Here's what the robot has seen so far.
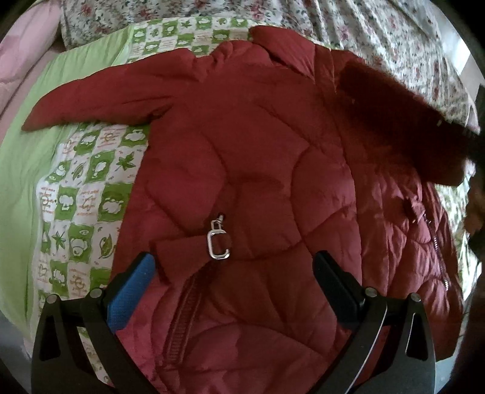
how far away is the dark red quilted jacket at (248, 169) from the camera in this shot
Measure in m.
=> The dark red quilted jacket at (248, 169) sits about 0.162 m away.
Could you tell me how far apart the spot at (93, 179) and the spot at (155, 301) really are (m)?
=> It's about 0.155 m.
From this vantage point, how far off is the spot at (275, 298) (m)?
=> About 0.125 m from the camera.
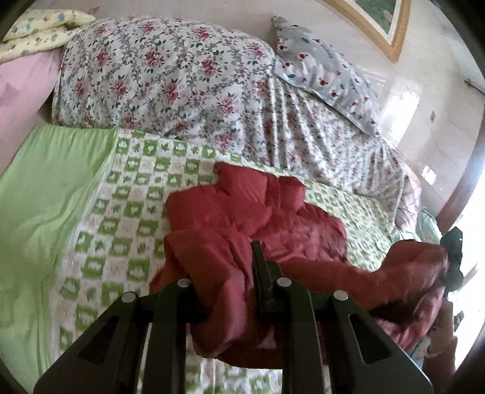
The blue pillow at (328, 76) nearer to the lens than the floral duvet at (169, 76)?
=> Nope
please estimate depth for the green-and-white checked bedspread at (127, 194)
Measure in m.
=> About 0.379 m.
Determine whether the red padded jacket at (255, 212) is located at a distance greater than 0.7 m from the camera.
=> Nope
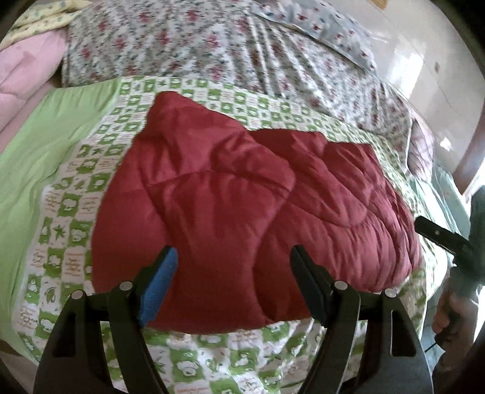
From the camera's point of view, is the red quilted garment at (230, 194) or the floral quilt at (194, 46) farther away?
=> The floral quilt lies farther out.
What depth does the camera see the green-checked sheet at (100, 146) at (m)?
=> About 0.312 m from the camera.
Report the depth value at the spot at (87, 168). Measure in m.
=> The spot at (87, 168) sits about 0.264 m away.
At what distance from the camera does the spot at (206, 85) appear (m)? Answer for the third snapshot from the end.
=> About 0.198 m from the camera.
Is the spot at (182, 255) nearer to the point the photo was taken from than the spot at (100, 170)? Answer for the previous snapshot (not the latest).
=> Yep
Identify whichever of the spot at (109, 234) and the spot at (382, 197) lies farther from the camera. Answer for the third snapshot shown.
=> The spot at (382, 197) is more distant.
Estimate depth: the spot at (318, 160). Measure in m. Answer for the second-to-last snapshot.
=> About 0.614 m from the camera.
